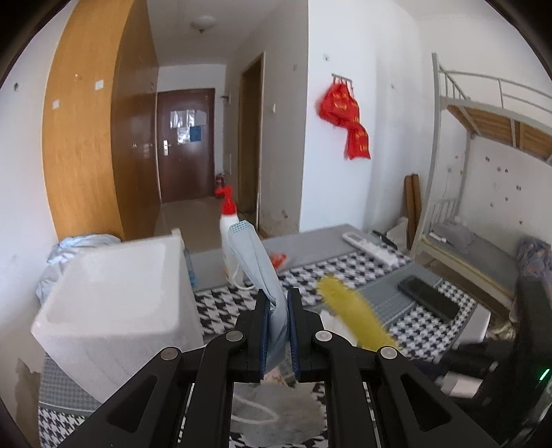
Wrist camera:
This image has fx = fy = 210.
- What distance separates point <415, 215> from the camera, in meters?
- Estimated at 2.093 m.
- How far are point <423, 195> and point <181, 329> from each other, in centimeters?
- Roughly 275.5 cm.
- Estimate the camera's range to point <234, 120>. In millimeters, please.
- About 2652 mm.
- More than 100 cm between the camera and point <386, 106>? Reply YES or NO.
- YES
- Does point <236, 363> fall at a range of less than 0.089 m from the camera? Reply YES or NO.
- YES
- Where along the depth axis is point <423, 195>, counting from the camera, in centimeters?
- Somewhere near 209.9 cm.
